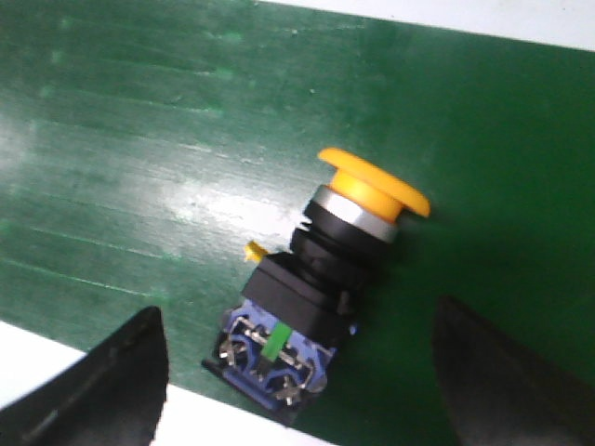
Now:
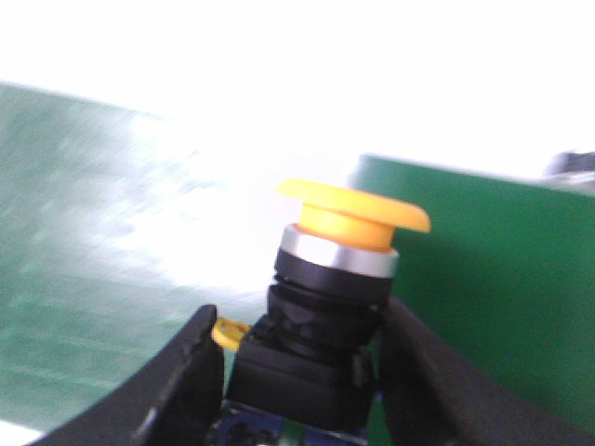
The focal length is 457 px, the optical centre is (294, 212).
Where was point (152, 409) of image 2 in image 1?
on the gripper
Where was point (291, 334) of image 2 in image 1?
moved
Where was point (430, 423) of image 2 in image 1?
on the gripper
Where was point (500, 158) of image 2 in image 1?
out of view
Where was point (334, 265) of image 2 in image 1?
moved
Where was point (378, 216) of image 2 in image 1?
moved
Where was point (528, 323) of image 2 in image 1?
out of view
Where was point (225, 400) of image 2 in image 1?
on the gripper
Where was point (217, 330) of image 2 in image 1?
on the gripper
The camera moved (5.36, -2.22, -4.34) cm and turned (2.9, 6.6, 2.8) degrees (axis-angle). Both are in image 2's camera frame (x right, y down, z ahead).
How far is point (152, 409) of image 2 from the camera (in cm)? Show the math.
Match in image 1: it moves with the camera, so can't triangulate
Estimated depth ≈ 7.1 cm
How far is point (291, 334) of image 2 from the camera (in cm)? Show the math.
Match in image 1: it moved, so can't triangulate
Estimated depth ≈ 9.9 cm
